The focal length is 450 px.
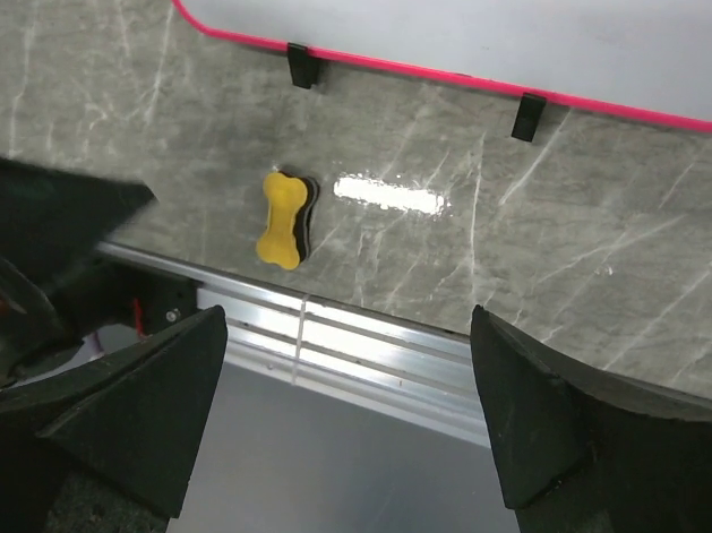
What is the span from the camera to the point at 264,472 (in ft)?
1.53

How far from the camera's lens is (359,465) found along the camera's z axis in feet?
1.37

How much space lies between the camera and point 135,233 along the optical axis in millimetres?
419

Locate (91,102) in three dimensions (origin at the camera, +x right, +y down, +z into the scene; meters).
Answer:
(-0.230, -0.143, 0.386)

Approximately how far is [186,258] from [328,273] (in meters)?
0.14

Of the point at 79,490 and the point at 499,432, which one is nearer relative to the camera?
the point at 79,490

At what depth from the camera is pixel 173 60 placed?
13.62 inches

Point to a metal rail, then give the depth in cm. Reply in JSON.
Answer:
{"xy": [365, 342], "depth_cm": 37.2}

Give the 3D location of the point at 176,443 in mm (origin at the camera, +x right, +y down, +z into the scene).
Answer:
(-46, 45, 113)

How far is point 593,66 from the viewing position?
224 millimetres

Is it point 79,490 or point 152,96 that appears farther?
point 152,96

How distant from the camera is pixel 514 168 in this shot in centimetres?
28.9

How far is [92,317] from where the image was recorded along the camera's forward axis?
15.55 inches

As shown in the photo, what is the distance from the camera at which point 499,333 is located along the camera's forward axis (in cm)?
11.9

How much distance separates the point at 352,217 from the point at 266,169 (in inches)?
3.11

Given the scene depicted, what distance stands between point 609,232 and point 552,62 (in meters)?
0.12

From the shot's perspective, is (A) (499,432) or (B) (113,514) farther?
(A) (499,432)
